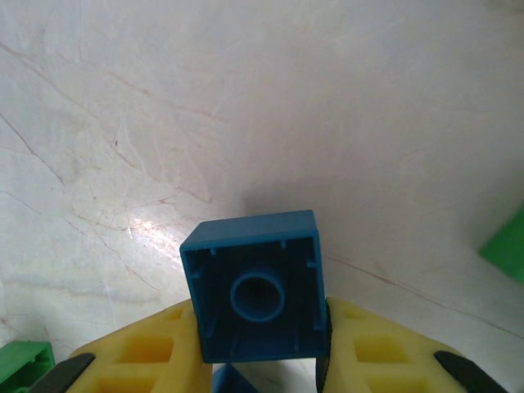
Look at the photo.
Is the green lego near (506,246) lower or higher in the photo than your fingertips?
higher
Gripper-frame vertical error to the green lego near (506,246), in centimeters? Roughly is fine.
2 up
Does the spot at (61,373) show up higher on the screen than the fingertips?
no
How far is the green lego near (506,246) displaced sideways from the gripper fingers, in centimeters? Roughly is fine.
7 to the right
